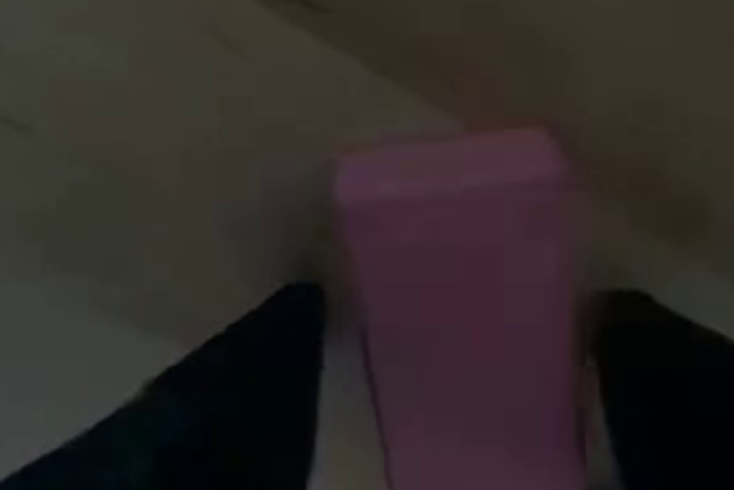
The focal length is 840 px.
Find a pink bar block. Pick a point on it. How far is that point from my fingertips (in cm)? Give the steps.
Where the fingertips would meet: pixel (470, 315), depth: about 10.9 cm
Pink bar block: pixel (457, 206), depth: about 7.9 cm
Ahead = object depth - fingertip depth = 7.9 - 10.9 = -3.0 cm
Right of the fingertips: about -0.4 cm
Down from the fingertips: about -1.5 cm
Total distance = sqrt(ahead^2 + right^2 + down^2) = sqrt((-3.0)^2 + (-0.4)^2 + (-1.5)^2) = 3.4 cm
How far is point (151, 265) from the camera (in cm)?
9.5
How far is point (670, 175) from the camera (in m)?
0.090
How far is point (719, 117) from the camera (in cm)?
8.7
